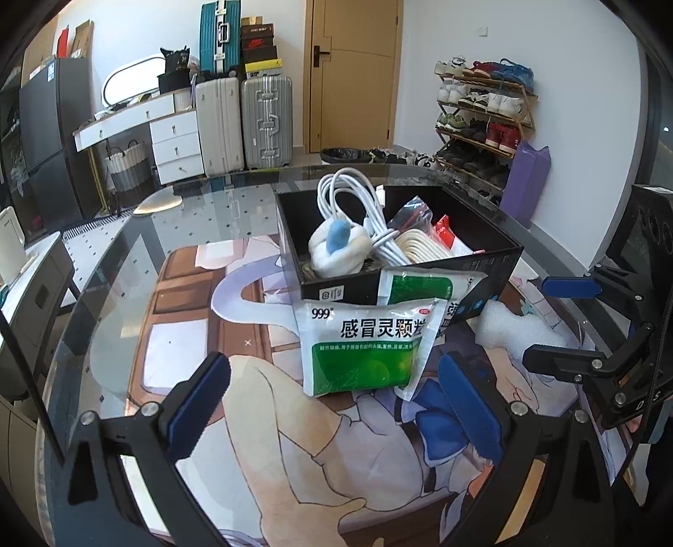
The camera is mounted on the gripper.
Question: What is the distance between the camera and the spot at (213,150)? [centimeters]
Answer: 146.5 cm.

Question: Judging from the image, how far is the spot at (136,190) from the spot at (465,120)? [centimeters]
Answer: 238.6 cm.

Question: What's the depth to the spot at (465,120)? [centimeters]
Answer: 137.3 cm.

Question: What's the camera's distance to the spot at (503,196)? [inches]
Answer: 46.6 in.

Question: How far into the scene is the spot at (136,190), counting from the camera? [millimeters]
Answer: 1383 mm.

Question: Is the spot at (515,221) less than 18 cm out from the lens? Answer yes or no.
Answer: No.

